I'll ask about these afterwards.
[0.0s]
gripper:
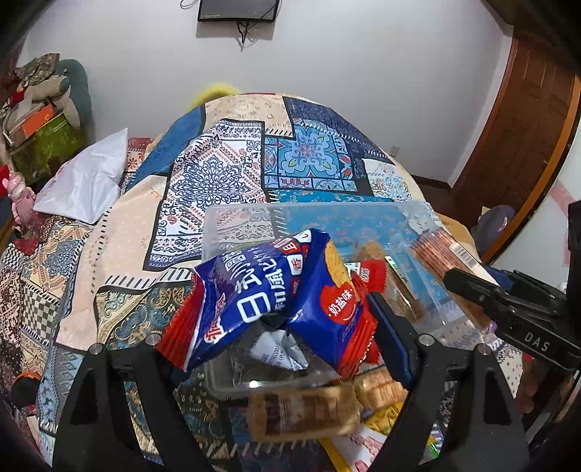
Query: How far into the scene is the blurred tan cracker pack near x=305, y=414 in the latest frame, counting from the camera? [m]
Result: Depth: 0.109 meters.
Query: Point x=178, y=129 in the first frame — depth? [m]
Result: Estimated at 0.461 meters.
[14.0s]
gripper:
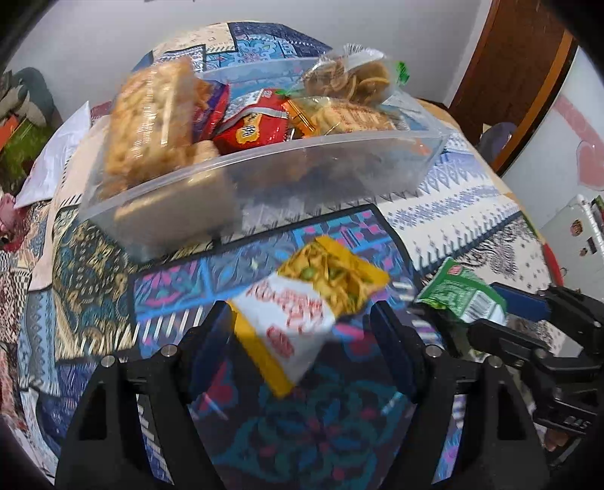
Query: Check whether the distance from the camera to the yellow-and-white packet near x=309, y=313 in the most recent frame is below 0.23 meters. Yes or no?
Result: yes
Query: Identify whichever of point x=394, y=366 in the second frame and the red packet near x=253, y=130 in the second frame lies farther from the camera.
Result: The red packet near x=253, y=130 in the second frame is further.
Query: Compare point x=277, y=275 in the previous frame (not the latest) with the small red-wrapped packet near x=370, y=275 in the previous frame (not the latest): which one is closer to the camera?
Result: Point x=277, y=275 in the previous frame (not the latest) is nearer the lens.
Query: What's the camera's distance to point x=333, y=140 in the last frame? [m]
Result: Point x=333, y=140 in the last frame sits about 0.118 meters away.
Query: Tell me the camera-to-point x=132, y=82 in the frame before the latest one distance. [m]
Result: Somewhere near 0.833 meters.
